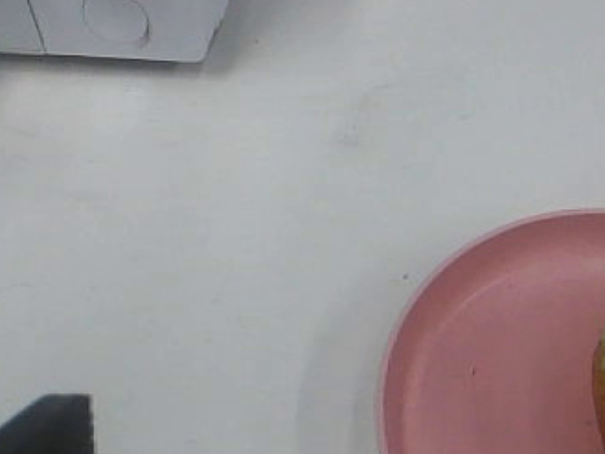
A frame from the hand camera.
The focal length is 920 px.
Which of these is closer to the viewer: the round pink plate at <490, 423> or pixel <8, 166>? The round pink plate at <490, 423>, it seems.
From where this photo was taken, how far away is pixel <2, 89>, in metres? Maybe 0.548 metres.
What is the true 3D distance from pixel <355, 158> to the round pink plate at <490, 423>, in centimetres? My estimate is 17.3 centimetres.
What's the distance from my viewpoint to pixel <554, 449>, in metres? 0.371 metres.
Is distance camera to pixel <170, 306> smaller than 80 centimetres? Yep.
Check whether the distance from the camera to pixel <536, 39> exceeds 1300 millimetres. Nope.
